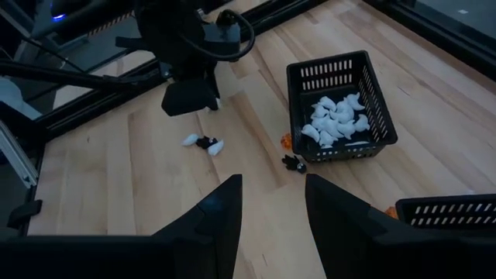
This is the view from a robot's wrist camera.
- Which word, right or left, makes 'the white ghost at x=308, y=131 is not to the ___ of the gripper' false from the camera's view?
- Right.
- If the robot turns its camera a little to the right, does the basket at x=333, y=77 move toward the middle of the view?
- Yes.
